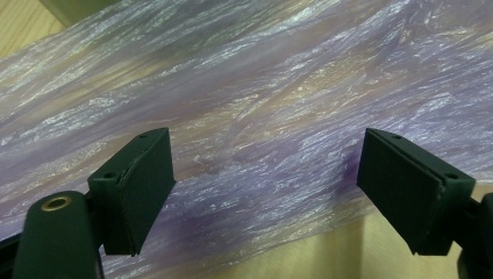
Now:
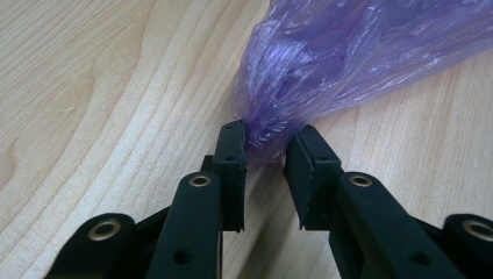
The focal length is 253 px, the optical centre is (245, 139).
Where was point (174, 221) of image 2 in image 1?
on the gripper
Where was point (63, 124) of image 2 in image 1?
out of view
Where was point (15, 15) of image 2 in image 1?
out of view
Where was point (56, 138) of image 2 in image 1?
out of view
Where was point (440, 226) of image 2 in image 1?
out of view
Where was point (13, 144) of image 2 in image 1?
out of view
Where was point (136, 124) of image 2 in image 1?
out of view
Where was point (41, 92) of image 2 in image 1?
out of view
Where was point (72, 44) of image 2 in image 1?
out of view
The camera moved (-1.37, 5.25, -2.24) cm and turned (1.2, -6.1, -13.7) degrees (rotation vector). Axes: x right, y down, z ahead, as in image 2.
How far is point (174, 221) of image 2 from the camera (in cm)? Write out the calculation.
Same point in image 1: it moves with the camera, so can't triangulate
Estimated depth: about 5.8 cm
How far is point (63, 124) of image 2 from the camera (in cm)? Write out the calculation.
Same point in image 1: out of view, so can't triangulate
Estimated depth: about 12.1 cm
